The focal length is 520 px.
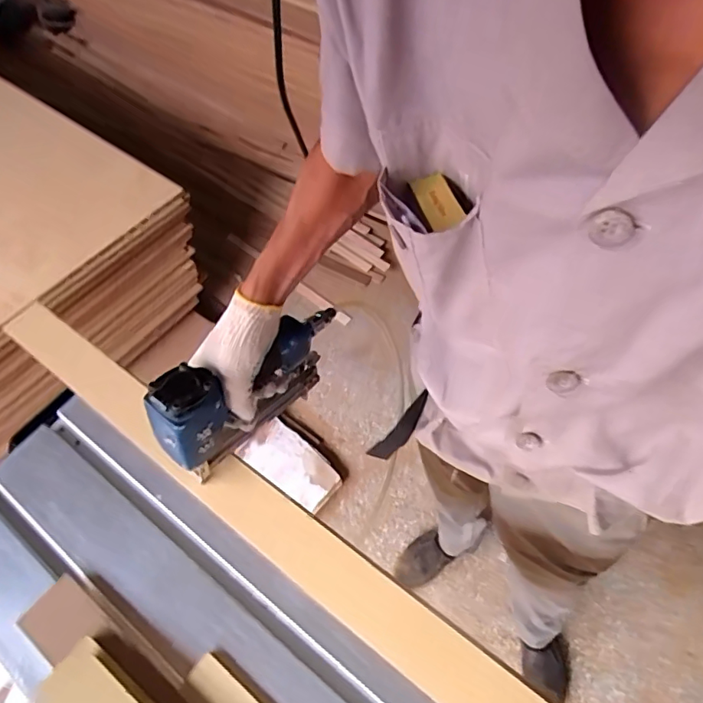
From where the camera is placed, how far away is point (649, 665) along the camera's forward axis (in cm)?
123.4

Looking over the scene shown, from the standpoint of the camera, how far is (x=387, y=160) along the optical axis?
0.32 m

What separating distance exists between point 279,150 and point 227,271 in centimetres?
72.0

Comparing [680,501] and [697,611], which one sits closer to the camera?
[680,501]

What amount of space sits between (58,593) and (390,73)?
612mm

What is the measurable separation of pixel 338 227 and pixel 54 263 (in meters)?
1.14

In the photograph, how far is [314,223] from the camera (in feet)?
1.68

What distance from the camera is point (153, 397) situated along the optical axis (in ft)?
1.57

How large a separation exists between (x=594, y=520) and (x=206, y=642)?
41.4 centimetres

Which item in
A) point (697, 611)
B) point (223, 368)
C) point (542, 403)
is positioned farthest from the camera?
point (697, 611)

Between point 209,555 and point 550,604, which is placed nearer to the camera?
point 209,555

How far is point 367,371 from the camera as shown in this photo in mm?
1720

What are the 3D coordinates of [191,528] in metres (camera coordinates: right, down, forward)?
(-0.197, 0.217, 0.635)

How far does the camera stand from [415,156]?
326mm

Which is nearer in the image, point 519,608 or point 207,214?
point 519,608

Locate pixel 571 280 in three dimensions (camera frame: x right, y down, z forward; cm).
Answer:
(11.3, -3.6, 26.4)

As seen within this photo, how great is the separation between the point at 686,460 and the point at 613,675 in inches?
44.80

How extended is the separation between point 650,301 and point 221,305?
5.720ft

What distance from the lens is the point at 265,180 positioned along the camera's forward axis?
2.18 metres

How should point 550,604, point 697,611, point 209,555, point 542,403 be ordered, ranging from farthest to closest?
point 697,611
point 550,604
point 209,555
point 542,403

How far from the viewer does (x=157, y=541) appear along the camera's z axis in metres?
0.62

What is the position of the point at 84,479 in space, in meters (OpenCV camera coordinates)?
(-0.344, 0.166, 0.665)

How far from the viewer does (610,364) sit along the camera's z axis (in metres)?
0.28
